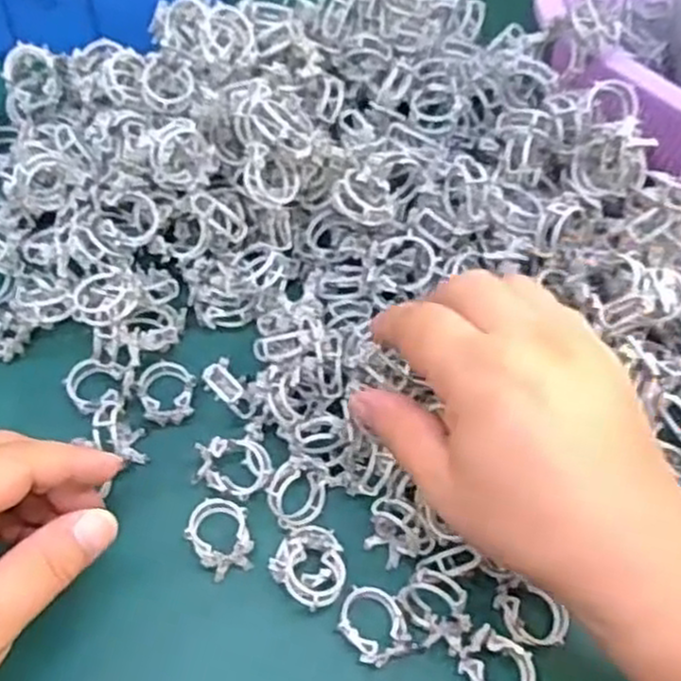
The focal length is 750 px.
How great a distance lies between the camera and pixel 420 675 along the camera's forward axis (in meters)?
0.296

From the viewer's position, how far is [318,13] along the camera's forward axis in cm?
38.5

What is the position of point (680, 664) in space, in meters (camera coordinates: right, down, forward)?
(0.099, 0.097, 0.225)

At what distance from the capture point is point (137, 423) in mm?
330

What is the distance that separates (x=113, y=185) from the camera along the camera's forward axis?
336mm

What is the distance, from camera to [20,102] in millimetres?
373

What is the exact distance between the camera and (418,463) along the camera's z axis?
26.3 cm

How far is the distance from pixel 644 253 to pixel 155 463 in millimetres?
226

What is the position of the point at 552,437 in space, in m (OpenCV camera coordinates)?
(0.061, 0.030, 0.227)

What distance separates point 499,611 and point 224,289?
0.185 meters

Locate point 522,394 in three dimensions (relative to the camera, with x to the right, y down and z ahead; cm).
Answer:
(5.3, 1.8, 23.0)

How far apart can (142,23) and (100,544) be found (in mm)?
282

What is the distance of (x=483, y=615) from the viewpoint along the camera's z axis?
0.308 m

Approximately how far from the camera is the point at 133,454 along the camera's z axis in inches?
12.70

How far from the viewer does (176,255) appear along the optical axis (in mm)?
353

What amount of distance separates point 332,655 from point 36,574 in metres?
0.126
